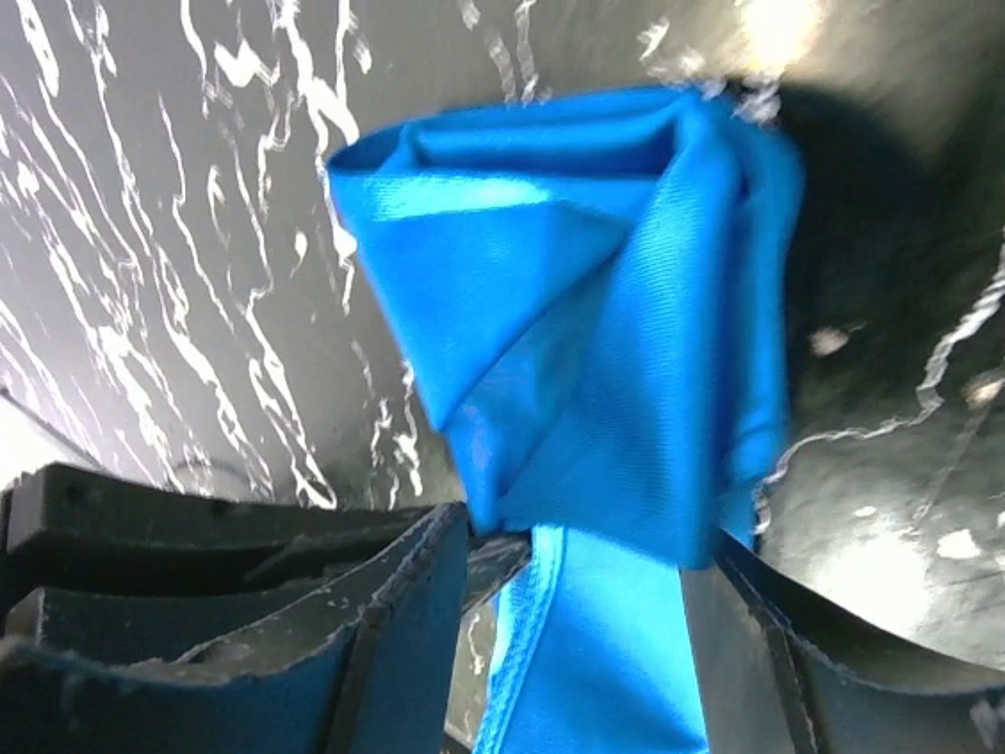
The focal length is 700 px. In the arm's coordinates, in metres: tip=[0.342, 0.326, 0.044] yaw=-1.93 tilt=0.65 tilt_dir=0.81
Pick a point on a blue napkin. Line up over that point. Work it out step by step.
Blue napkin: at (572, 257)
Going straight down, the gripper lands at: (645, 449)
Error right in the image ≈ -0.004 m
Error up in the image ≈ 0.056 m
Image right, in the arm's axes = (cos(yaw), sin(yaw)) = (cos(-1.93), sin(-1.93)) = (-0.352, -0.936)
Image up, in the arm's axes = (-sin(yaw), cos(yaw)) = (0.936, -0.352)
Move = error right × image right + error up × image up = -0.004 × (-0.352, -0.936) + 0.056 × (0.936, -0.352) = (0.054, -0.016) m
Goal = tip + move = (0.342, 0.326) + (0.054, -0.016) = (0.396, 0.310) m
Length of the move = √(0.054² + (-0.016)²) = 0.056 m
Lined up already (within 0.02 m)? 0.056 ≥ 0.02, so no
